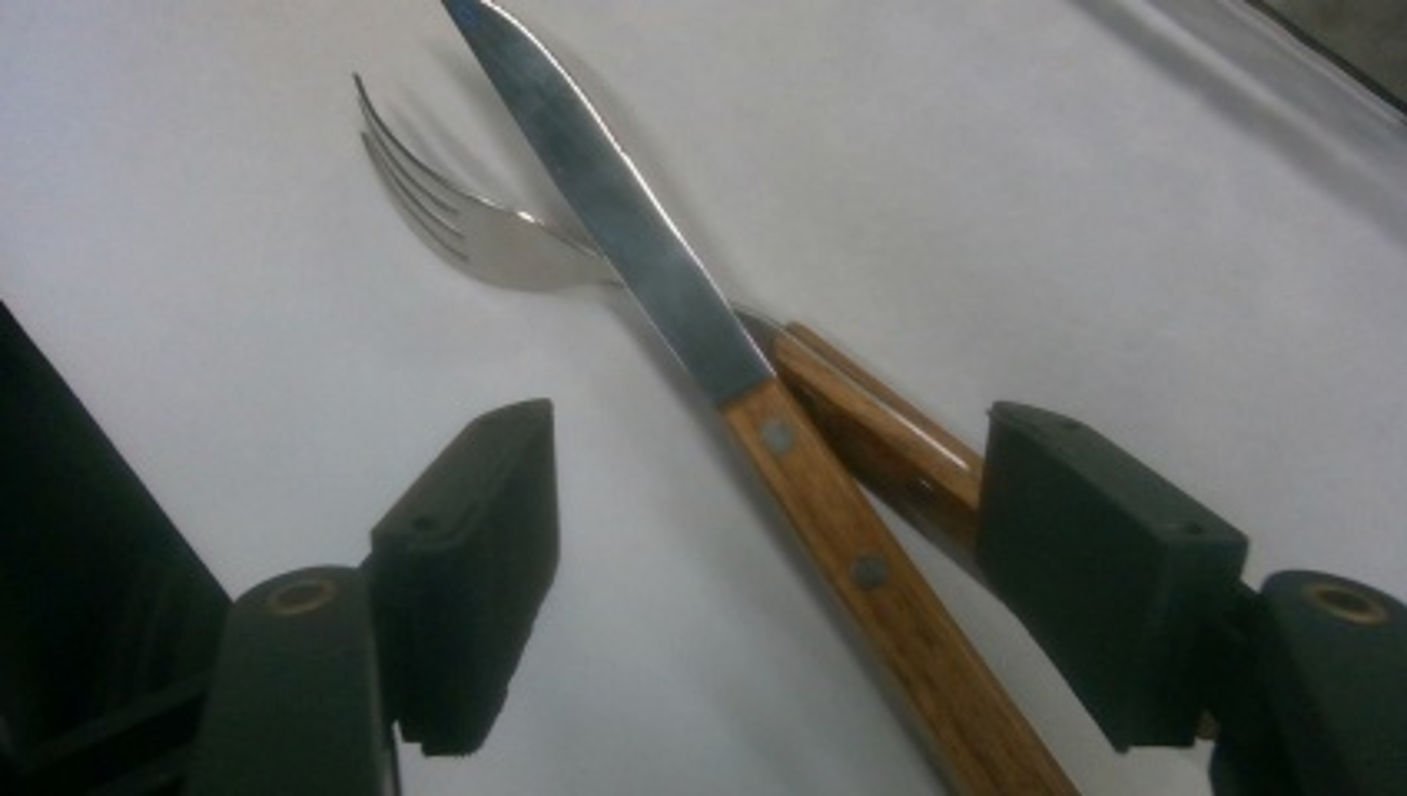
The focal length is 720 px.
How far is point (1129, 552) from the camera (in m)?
0.070
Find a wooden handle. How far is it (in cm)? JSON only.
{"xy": [983, 744], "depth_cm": 11.5}
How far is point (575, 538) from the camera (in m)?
0.141
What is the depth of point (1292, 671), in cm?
5.5
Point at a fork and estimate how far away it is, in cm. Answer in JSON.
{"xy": [907, 456], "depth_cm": 12.8}
